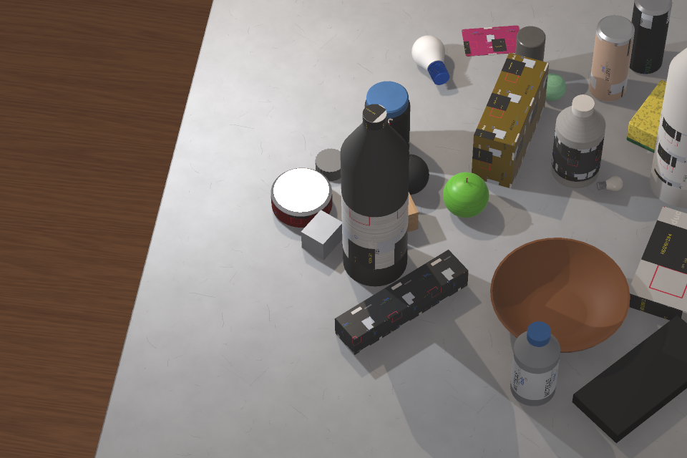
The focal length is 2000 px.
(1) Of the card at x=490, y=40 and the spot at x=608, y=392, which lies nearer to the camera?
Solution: The spot at x=608, y=392 is in front.
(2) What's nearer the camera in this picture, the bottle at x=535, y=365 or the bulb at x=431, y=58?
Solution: The bottle.
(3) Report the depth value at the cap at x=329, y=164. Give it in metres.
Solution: Roughly 2.81 metres from the viewpoint.
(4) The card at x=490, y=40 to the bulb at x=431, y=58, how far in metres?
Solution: 0.12 metres or so.
